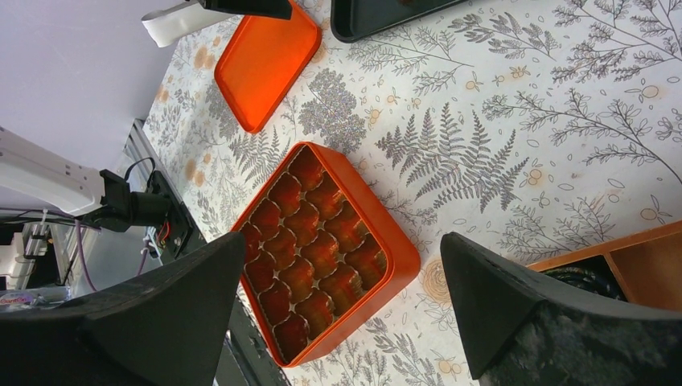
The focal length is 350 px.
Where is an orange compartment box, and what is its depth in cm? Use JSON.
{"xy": [332, 260], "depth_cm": 36.5}
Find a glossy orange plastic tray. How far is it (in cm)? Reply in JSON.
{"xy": [273, 44], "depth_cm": 52.9}
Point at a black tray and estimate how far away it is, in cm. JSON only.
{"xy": [361, 16], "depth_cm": 43.2}
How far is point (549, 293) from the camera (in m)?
0.080
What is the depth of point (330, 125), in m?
0.442
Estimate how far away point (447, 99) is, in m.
0.349
